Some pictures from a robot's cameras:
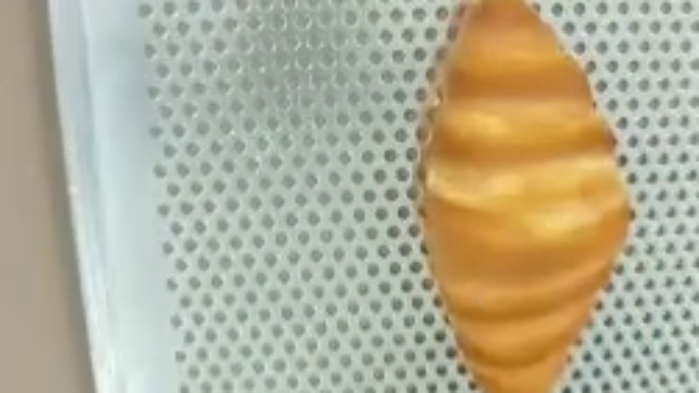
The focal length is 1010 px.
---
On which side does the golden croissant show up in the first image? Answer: Right.
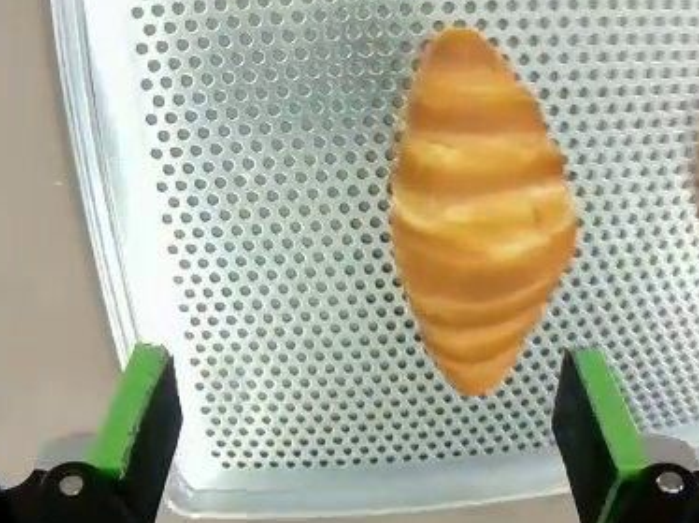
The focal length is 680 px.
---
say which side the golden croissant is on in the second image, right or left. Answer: Right.
